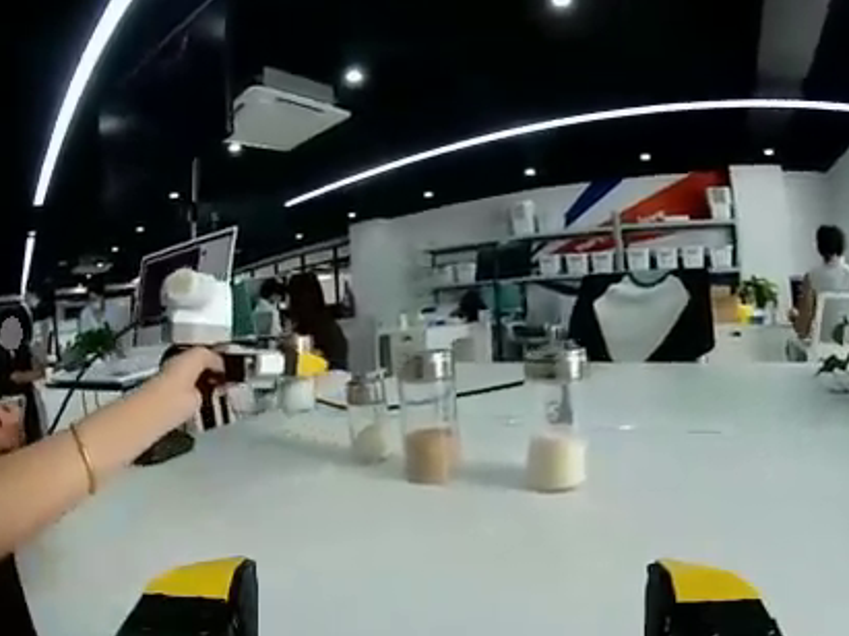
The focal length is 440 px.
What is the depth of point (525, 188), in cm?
532.0
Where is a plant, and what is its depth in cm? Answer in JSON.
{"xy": [757, 290], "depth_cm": 246.9}
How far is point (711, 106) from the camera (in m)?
2.686
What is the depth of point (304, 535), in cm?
31.0
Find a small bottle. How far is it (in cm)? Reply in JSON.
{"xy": [554, 370], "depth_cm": 34.7}
